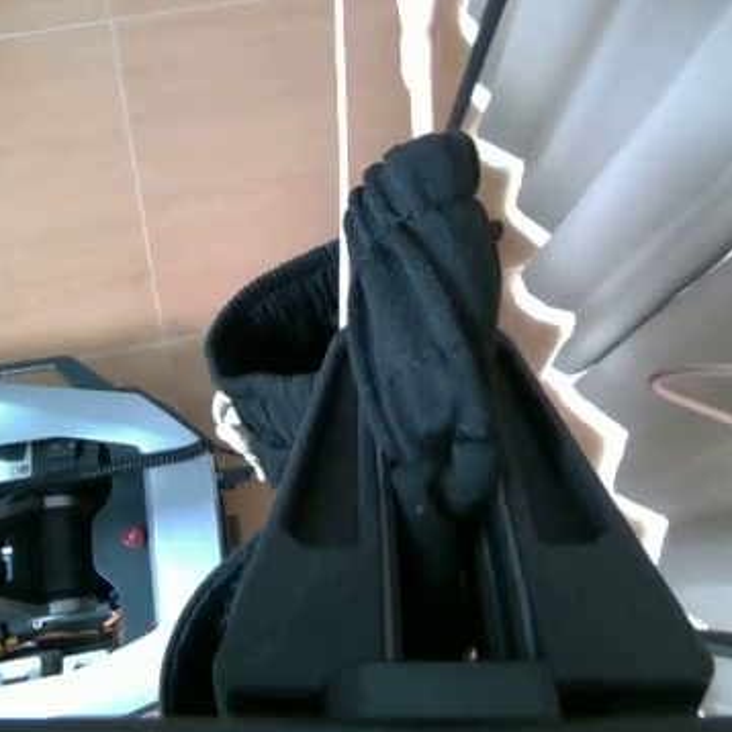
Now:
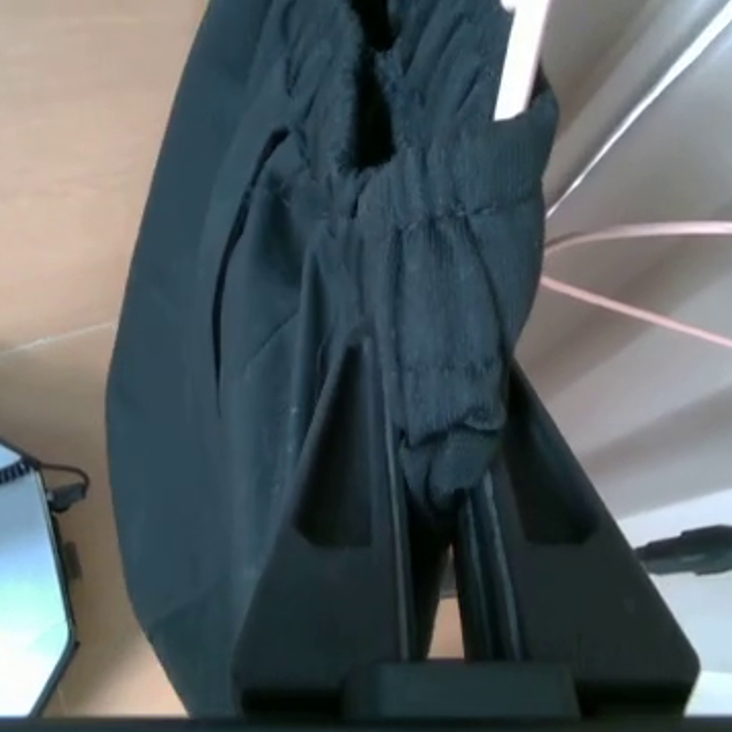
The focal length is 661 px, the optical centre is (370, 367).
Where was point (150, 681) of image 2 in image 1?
hidden
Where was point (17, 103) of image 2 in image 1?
[223, 109]
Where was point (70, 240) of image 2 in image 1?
[258, 237]
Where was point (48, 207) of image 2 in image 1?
[242, 206]
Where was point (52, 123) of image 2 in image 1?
[251, 128]
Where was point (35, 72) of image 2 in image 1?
[241, 80]
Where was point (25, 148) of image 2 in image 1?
[227, 151]
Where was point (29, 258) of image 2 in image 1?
[223, 252]
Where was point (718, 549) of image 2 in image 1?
out of view
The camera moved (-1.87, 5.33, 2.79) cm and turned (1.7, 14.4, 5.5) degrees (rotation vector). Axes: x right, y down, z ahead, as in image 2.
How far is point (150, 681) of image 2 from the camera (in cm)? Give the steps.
In image 1: hidden, so can't triangulate
Depth ≈ 112.1 cm
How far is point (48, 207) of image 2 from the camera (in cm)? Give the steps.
In image 1: (242, 206)
Lens distortion: small
Without the rotation = (242, 206) rotated by (-1.7, -14.4, -5.5) degrees = (43, 236)
Disparity in y = 236 - 207 = 29 px
Pixels from centre = 236 - 367 = -131 px
Depth = (focal length * move down - pixels from centre * move ahead) / disparity = (661 * 5.33 - (-131) * 2.79) / 29 = (3523.13 - (-365.49)) / 29 = 3888.62 / 29 = 134.1 cm
